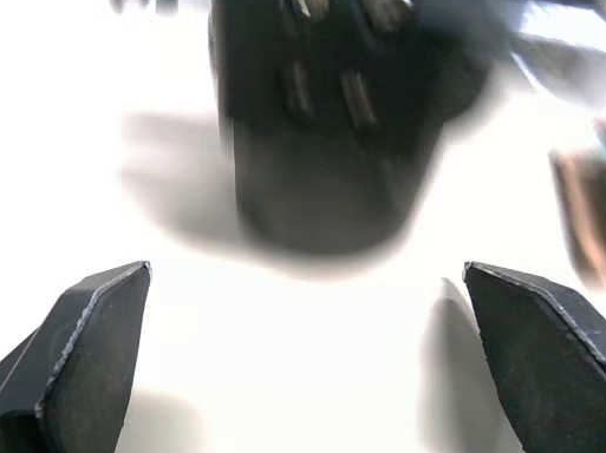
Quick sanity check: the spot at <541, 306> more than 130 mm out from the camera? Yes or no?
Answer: No.
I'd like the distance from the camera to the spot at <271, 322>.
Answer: 99 mm.
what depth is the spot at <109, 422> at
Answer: 74 mm.
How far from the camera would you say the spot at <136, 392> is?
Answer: 86 mm.
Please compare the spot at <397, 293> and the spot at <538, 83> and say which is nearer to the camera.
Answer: The spot at <397, 293>.
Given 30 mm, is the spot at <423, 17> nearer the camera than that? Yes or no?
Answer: No.
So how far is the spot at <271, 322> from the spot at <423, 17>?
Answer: 65 mm.
